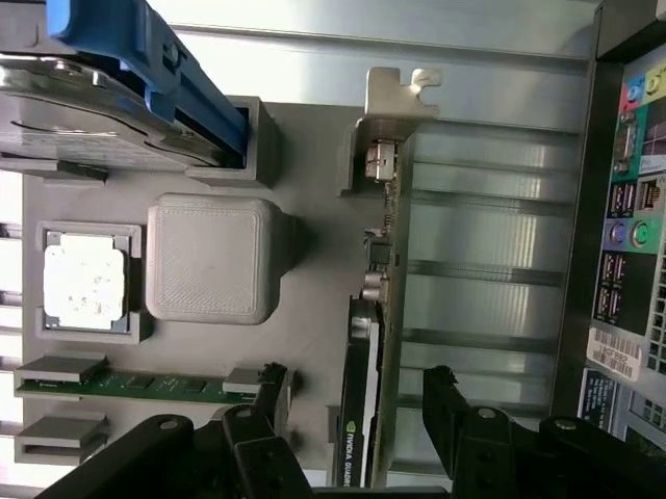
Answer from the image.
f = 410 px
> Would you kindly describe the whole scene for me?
Several computer parts are arranged in grey holders on a grey board, above a ridged metallic surface. Black gripper fingers reach in from the bottom on either side of an upright circuit board with a metal bracket. Part of a computer's rear panel with colourful ports is visible at the right.
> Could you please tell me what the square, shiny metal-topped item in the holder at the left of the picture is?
A computer processor
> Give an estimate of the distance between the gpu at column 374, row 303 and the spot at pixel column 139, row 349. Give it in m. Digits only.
0.152
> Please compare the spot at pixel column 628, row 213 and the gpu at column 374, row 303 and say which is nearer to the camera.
gpu at column 374, row 303
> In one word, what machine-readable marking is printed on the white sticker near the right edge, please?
Barcode
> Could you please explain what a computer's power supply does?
It converts electricity from the wall outlet into the lower direct-current voltages that the computer's parts need.
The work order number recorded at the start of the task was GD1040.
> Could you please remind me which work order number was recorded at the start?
The work order number recorded was GD1040.
